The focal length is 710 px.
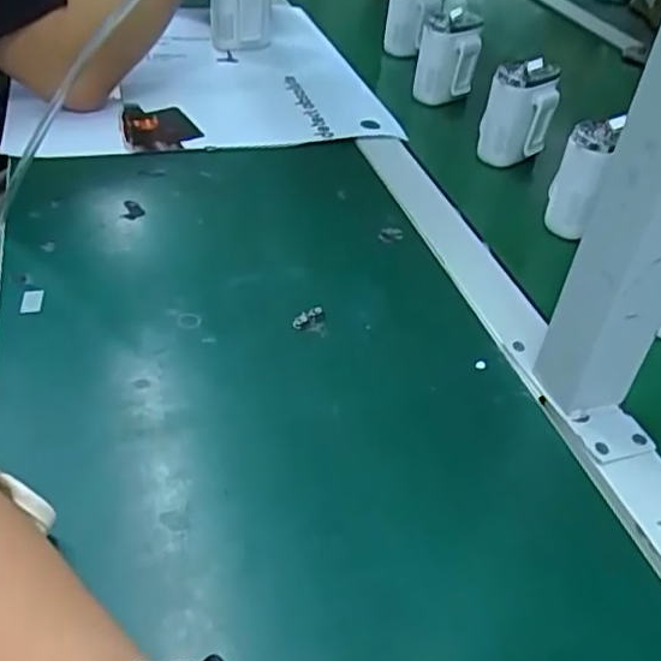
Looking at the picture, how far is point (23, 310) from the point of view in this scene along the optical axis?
0.434 m

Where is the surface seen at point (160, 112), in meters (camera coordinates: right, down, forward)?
(-0.158, -0.203, 0.656)

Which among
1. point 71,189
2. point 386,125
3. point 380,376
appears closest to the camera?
point 380,376

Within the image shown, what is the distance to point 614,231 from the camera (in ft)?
1.102

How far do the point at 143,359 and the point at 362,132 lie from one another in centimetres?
34.3

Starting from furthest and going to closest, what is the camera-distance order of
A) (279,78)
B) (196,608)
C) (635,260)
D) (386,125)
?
(279,78) > (386,125) > (635,260) > (196,608)

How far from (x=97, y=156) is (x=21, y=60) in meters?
0.092

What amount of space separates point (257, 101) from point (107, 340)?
0.388 metres

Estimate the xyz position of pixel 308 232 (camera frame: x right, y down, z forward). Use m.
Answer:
(-0.016, -0.071, 0.514)

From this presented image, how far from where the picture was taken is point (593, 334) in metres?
0.363

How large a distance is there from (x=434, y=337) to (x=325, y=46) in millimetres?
533

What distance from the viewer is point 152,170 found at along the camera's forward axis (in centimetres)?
58.6

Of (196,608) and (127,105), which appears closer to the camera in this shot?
(196,608)

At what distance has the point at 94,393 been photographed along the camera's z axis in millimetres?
394

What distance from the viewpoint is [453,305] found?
46.7 centimetres

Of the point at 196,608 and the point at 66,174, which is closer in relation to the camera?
the point at 196,608

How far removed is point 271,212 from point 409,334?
15.8cm

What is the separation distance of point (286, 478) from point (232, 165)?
0.328 metres

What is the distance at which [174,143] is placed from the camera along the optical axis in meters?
0.599

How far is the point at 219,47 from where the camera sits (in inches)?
30.02

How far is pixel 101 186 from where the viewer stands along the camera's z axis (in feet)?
1.853

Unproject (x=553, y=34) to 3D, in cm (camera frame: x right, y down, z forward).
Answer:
(43.0, -57.1, 135.7)

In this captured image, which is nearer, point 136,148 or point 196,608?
point 196,608
